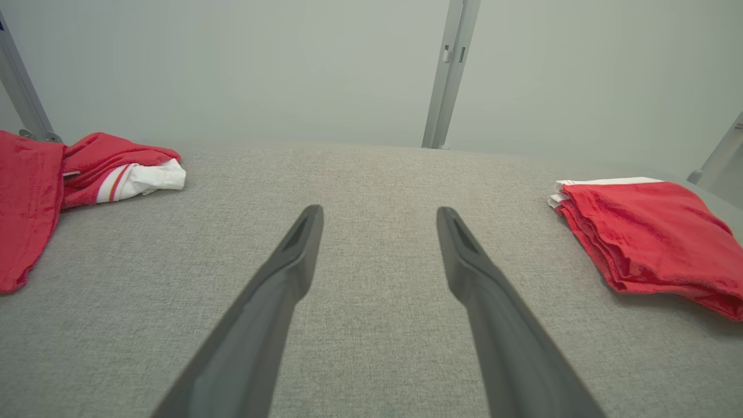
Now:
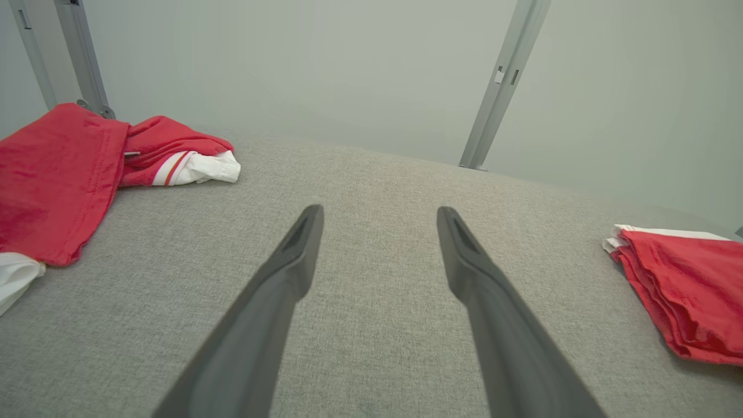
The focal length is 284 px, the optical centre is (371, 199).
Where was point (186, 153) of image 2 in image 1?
[127, 166]
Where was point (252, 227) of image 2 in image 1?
[202, 229]
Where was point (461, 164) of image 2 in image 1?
[423, 145]
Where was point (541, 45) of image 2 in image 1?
[482, 20]
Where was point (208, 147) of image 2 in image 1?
[150, 157]
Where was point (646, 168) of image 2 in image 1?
[597, 127]
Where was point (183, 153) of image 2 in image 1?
[124, 166]
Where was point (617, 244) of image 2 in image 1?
[560, 198]
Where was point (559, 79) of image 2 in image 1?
[504, 52]
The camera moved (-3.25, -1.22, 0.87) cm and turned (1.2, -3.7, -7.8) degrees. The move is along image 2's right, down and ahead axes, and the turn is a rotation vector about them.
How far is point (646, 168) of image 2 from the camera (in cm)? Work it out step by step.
Same point in image 1: (597, 127)
Lens distortion: too large to triangulate
Estimated depth ≈ 77.8 cm
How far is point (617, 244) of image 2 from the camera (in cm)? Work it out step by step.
Same point in image 1: (560, 198)
Lens distortion: too large to triangulate
Estimated depth ≈ 30.3 cm
